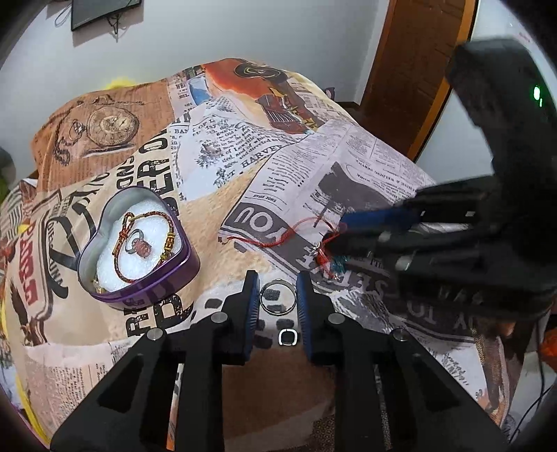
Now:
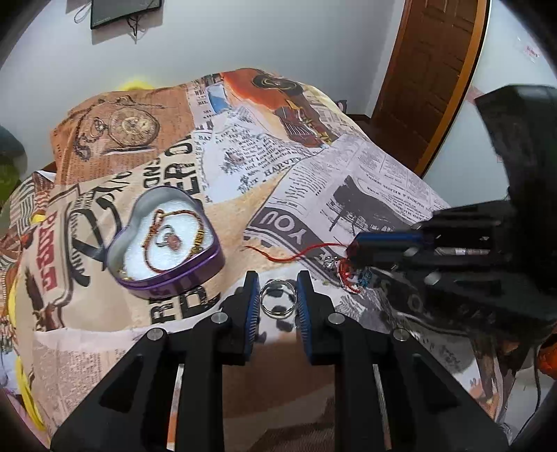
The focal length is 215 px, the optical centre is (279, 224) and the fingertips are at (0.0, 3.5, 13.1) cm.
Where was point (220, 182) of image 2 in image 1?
[195, 177]
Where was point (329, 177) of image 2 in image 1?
[313, 165]
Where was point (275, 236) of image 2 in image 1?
[250, 238]
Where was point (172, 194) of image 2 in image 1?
[143, 195]
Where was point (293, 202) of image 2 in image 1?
[271, 196]
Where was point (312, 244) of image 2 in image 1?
[293, 245]
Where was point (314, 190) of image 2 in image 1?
[295, 181]
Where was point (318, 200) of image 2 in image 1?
[300, 191]
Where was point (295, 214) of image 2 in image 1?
[273, 211]
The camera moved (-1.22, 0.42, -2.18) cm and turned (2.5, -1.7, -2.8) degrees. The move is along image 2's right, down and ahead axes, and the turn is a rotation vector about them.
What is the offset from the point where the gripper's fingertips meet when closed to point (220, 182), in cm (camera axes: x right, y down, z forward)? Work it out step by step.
Same point in image 1: (195, 177)
Lens distortion: too large to triangulate
Depth by eye ≈ 23.6 cm
Right of the camera ≈ -6.7 cm
Down from the camera ≈ -4.8 cm
Offset = (right, down, depth) - fingertips = (-6.7, -4.8, 23.6) - (0.0, 3.5, 13.1) = (-6.7, -8.3, 10.5) cm
Between the fingers? no
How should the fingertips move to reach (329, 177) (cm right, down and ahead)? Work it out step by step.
Same point in image 1: (313, 165)
Lens distortion: small
Corrected for the turn = (313, 165) rotated by (-2.5, 1.7, 2.8) degrees = (322, 177)
Parallax in x = 322 - 329 = -7 px, too small to triangulate
Depth by eye ≈ 22.8 cm
Right of the camera ≈ 5.5 cm
Down from the camera ≈ -5.1 cm
Offset = (right, down, depth) - fingertips = (5.5, -5.1, 22.8) - (0.0, 3.5, 13.1) = (5.5, -8.6, 9.7) cm
Between the fingers? no
